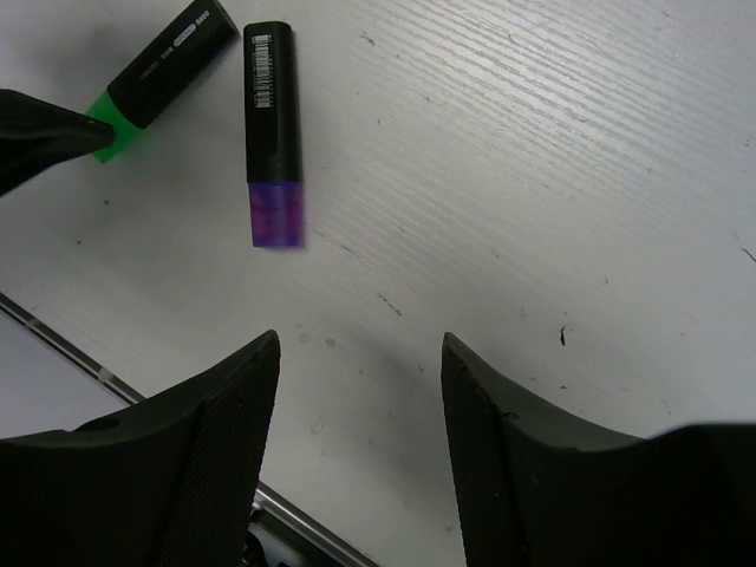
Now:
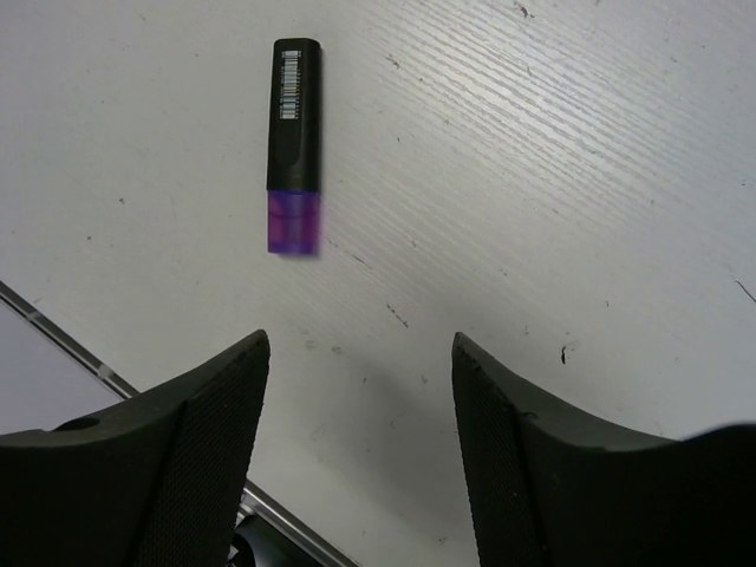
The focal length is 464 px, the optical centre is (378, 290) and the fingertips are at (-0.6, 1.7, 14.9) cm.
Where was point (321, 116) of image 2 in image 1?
[297, 102]
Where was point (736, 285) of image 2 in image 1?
[743, 253]
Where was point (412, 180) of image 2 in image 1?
[396, 162]
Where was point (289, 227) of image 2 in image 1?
[273, 219]
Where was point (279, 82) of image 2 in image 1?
[251, 69]
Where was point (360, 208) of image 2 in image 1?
[344, 195]
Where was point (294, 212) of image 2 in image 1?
[277, 203]
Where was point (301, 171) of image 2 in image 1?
[281, 161]
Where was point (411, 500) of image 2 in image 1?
[416, 490]
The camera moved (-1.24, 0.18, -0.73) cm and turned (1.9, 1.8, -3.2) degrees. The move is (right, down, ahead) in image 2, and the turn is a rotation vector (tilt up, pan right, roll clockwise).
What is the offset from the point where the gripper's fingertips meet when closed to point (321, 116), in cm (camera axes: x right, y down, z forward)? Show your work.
In image 1: (297, 102)
Lens distortion: small
Without the rotation = (297, 102) rotated by (-1.9, -1.8, 3.2) degrees = (293, 114)
Parallax in x = 293 - 321 = -28 px
Pixels from centre = 293 - 378 = -85 px
Depth = (focal length × move right - pixels from centre × move ahead) / parallax = (464 × (-1.24) - (-85) × (-0.73)) / (-28) = (-575.36 - 62.05) / (-28) = -637.41 / (-28) = 22.8 cm
Right of the camera = (x - centre x) × depth / focal length = (321 - 378) × 22.8 / 464 = -2.8 cm
Down from the camera = (y - centre y) × depth / focal length = (116 - 290) × 22.8 / 464 = -8.6 cm
From the fingertips = (right, down, depth) - fingertips = (-2.8, -8.6, 22.8) - (-0.6, 1.7, 14.9) = (-2.2, -10.3, 7.9) cm
Would closing now pinch that exact spot? no
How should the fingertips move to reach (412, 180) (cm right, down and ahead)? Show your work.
In image 1: (396, 162)
Lens distortion: small
Without the rotation = (396, 162) rotated by (-1.9, -1.8, 3.2) degrees = (388, 179)
Parallax in x = 388 - 412 = -24 px
Pixels from centre = 388 - 378 = 10 px
Depth = (focal length × move right - pixels from centre × move ahead) / parallax = (464 × (-1.24) - 10 × (-0.73)) / (-24) = (-575.36 - (-7.3)) / (-24) = -568.06 / (-24) = 23.7 cm
Right of the camera = (x - centre x) × depth / focal length = (412 - 378) × 23.7 / 464 = 1.7 cm
Down from the camera = (y - centre y) × depth / focal length = (180 - 290) × 23.7 / 464 = -5.6 cm
From the fingertips = (right, down, depth) - fingertips = (1.7, -5.6, 23.7) - (-0.6, 1.7, 14.9) = (2.3, -7.3, 8.8) cm
Would closing now pinch that exact spot? no
